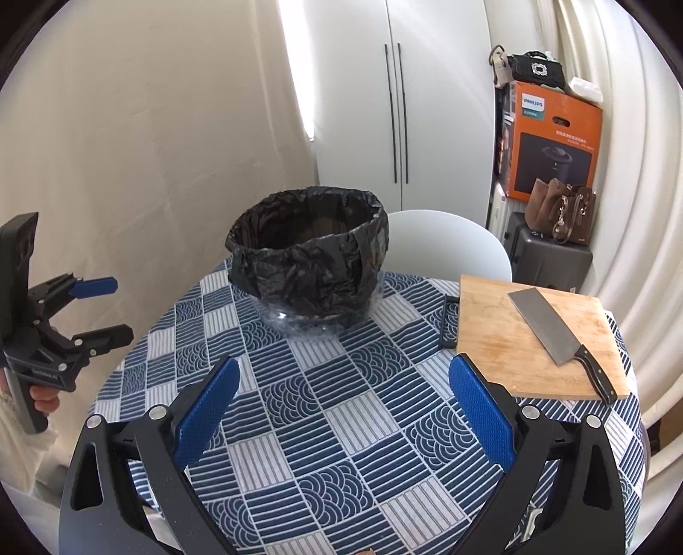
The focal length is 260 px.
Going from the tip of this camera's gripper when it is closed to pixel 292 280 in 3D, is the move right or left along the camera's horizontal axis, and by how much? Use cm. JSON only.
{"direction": "left", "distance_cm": 5.7}

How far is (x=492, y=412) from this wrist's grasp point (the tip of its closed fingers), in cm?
7.8

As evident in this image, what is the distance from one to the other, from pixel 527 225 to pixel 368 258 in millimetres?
935

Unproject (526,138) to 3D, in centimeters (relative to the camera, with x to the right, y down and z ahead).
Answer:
(73.4, -57.3, 72.8)

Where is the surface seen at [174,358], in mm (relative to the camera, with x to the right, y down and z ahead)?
(-315, 142, 413)

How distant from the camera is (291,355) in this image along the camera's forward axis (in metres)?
0.406

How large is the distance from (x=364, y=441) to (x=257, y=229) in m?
0.379

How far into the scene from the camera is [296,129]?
118.7 centimetres

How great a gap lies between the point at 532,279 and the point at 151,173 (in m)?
1.378

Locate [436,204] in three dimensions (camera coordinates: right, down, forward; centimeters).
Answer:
(52.5, -43.8, 133.8)

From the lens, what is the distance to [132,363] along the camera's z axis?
15.86 inches

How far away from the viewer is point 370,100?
3.600 ft

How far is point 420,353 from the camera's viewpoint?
1.248 feet

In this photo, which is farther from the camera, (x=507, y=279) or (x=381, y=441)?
(x=507, y=279)

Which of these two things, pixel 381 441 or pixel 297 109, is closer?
pixel 381 441

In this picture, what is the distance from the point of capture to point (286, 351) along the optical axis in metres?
0.414

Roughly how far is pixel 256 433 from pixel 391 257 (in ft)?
1.631

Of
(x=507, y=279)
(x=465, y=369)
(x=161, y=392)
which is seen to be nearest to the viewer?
(x=465, y=369)

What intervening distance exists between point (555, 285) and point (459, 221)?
0.666 m

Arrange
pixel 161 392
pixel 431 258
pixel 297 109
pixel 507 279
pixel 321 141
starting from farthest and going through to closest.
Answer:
pixel 321 141 → pixel 297 109 → pixel 431 258 → pixel 507 279 → pixel 161 392

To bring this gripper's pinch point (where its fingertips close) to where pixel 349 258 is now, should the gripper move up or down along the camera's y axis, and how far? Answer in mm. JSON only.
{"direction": "up", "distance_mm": 65}

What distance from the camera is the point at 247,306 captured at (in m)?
0.510

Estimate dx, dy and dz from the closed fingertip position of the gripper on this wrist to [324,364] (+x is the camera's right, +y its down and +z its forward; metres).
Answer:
(-0.026, 0.086, 0.257)

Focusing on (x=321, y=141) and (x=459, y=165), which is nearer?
(x=459, y=165)

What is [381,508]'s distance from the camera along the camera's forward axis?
0.212 m

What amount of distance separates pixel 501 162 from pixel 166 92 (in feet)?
4.588

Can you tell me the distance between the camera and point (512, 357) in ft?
1.060
